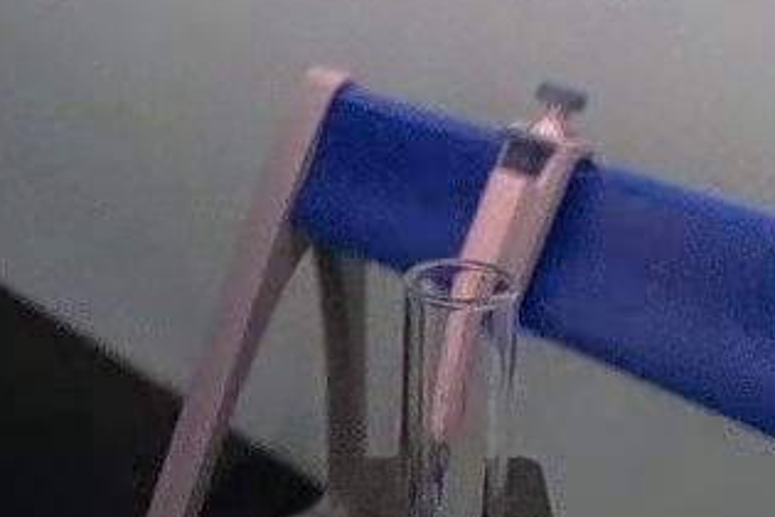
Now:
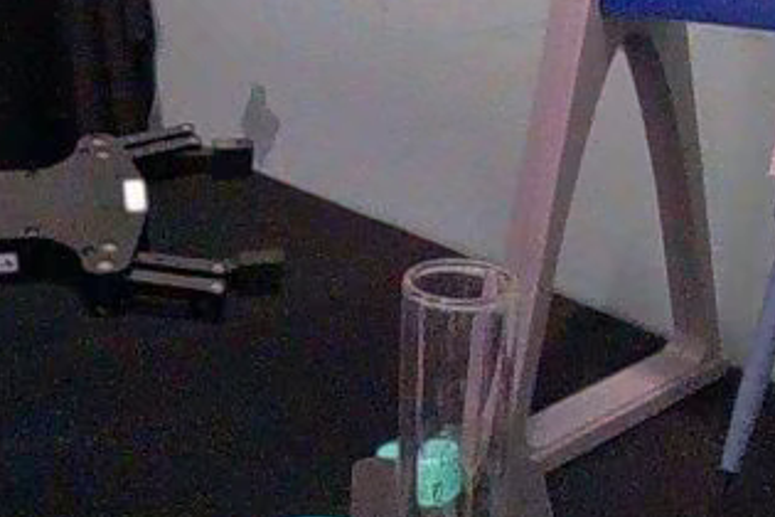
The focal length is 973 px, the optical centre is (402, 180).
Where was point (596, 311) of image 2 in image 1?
[264, 454]
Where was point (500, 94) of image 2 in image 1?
[205, 234]
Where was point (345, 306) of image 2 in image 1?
[21, 428]
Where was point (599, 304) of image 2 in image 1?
[267, 446]
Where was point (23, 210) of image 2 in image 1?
out of view
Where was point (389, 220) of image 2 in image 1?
[82, 328]
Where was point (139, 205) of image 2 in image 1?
out of view
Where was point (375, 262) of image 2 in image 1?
[60, 377]
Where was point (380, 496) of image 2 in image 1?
on the gripper
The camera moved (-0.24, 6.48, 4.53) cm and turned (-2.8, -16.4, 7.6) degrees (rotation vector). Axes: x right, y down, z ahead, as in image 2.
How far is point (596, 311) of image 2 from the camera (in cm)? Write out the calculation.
Match in image 1: (264, 454)
Lens distortion: small
Without the rotation = (264, 454) rotated by (2.8, 16.4, -7.6) degrees = (578, 402)
Parallax in y = 402 - 311 = 91 px
Pixels from centre = 402 - 180 = 222 px
Depth = (focal length * move down - pixels from centre * move ahead) / parallax = (973 * 6.48 - 222 * 4.53) / 91 = (6305.04 - 1005.66) / 91 = 5299.38 / 91 = 58.2 cm
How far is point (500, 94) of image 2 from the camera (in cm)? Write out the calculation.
Match in image 1: (205, 234)
Lens distortion: small
Without the rotation = (205, 234) rotated by (2.8, 16.4, -7.6) degrees = (491, 193)
Parallax in y = 193 - 94 = 99 px
Pixels from centre = 193 - 180 = 13 px
Depth = (focal length * move down - pixels from centre * move ahead) / parallax = (973 * 6.48 - 13 * 4.53) / 99 = (6305.04 - 58.89) / 99 = 6246.15 / 99 = 63.1 cm
